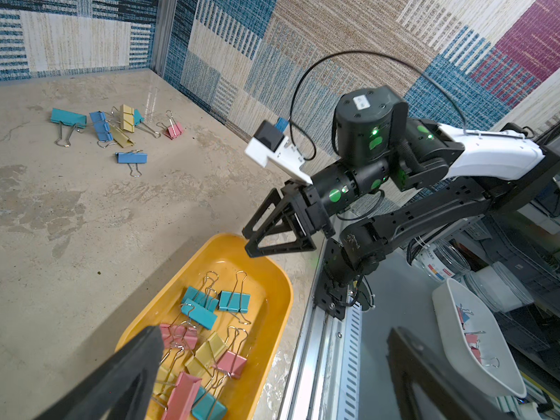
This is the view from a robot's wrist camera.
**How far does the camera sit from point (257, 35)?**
63.4 centimeters.

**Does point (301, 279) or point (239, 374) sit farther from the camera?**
Point (301, 279).

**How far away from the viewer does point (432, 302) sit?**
67.6 centimeters.

